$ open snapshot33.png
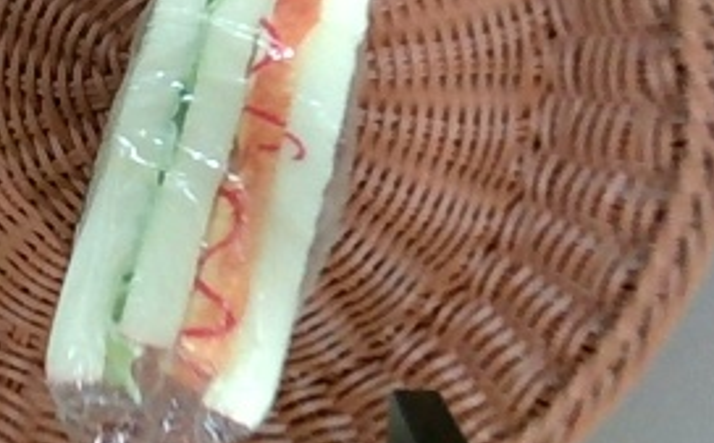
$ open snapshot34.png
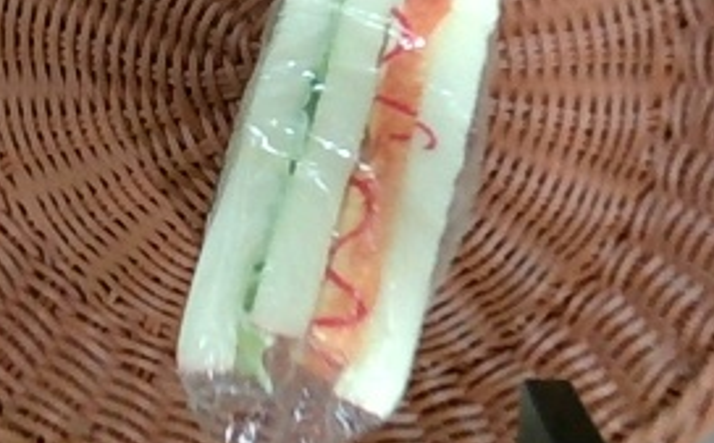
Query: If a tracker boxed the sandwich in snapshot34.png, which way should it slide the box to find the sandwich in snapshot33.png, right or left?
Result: left
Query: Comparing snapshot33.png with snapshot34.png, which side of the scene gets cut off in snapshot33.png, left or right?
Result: left
